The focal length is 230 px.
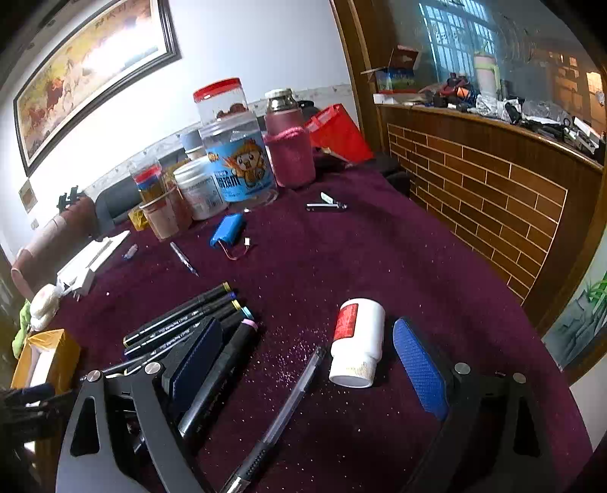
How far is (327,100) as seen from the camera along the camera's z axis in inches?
56.18

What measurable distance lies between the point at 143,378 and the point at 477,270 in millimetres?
255

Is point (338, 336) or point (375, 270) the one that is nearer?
point (338, 336)

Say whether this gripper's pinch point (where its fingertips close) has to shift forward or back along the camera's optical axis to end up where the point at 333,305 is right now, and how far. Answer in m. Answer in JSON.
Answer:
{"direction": "forward", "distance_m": 0.072}

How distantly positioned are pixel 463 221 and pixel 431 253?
728 millimetres

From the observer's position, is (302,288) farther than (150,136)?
No

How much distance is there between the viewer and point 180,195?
375mm

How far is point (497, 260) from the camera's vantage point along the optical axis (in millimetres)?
623

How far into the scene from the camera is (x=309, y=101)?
1.343 meters

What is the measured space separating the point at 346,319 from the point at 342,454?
0.092 meters

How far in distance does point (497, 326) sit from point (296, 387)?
0.162 m

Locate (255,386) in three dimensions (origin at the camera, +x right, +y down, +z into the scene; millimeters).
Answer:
(-37, 98, 154)

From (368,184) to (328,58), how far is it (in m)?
1.579

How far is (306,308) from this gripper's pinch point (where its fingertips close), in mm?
77

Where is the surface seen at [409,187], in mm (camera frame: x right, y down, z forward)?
(521, -347, 1045)

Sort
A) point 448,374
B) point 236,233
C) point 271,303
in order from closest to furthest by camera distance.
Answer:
point 448,374 → point 271,303 → point 236,233

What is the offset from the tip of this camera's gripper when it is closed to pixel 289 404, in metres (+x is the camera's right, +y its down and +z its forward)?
(-0.011, 0.063, 0.005)

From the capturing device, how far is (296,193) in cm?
38.3

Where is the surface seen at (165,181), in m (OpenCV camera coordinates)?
(-0.251, -0.136, 0.352)

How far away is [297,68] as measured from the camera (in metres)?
1.235

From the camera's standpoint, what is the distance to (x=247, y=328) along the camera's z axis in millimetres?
183

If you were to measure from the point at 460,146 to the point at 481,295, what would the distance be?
720 millimetres

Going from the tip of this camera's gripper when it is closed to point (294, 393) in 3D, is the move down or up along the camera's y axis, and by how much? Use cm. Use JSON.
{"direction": "down", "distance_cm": 5.7}

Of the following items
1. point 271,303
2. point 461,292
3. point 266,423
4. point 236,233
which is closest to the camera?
point 266,423

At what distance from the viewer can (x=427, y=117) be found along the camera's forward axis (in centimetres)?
70.2

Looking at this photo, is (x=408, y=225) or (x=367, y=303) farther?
(x=408, y=225)

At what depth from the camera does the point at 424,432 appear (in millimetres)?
99
